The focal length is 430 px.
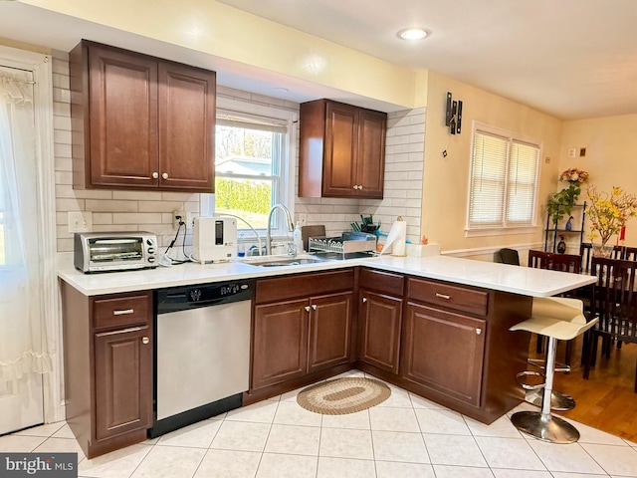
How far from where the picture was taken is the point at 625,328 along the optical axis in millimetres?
3205

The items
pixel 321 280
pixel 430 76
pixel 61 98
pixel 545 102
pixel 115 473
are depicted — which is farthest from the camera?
pixel 545 102

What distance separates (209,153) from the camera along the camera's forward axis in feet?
8.98

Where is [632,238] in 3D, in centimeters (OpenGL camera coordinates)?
(364, 1, -495)

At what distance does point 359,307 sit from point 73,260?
1.97 meters

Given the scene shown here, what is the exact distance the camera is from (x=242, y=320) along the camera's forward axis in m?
2.61

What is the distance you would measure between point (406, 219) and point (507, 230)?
165 centimetres

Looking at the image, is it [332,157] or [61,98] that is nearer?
[61,98]

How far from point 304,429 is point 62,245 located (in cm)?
178

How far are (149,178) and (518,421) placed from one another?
8.78 ft

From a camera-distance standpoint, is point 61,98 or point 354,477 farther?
point 61,98

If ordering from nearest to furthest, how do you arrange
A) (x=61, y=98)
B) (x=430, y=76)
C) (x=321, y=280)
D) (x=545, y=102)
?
(x=61, y=98) → (x=321, y=280) → (x=430, y=76) → (x=545, y=102)

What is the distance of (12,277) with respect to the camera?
2.36 metres

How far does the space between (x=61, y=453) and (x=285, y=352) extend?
133cm

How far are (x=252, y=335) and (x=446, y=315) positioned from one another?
1.25 meters

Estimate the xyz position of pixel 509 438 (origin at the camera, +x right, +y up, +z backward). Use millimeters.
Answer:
(1104, -1156, -2475)

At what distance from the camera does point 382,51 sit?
3.17m

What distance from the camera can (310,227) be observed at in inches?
146

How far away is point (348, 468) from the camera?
215 cm

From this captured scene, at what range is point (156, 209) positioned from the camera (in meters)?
2.85

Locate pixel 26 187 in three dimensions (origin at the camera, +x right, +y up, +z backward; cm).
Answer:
(-162, 28, -236)

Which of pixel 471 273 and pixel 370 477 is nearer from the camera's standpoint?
pixel 370 477

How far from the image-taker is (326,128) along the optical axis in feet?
11.3
